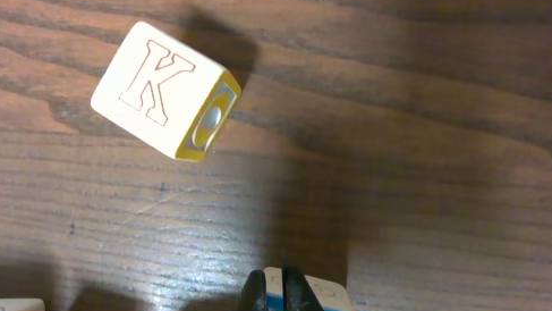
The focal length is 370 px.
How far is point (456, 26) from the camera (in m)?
0.12
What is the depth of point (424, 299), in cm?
12.3
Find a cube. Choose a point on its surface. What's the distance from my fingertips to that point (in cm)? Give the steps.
Where the fingertips would meet: at (265, 302), depth ≈ 9.5 cm
Cube: at (168, 93), depth ≈ 10.3 cm
Forward = object depth − fingertip depth = 10.3 − 9.5 = 0.8 cm
Right of the fingertips ≈ -2.7 cm
Down from the fingertips ≈ -5.5 cm
Total distance = √(forward² + right² + down²) = √(0.8² + (-2.7)² + (-5.5)²) = 6.2 cm
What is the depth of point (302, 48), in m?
0.13
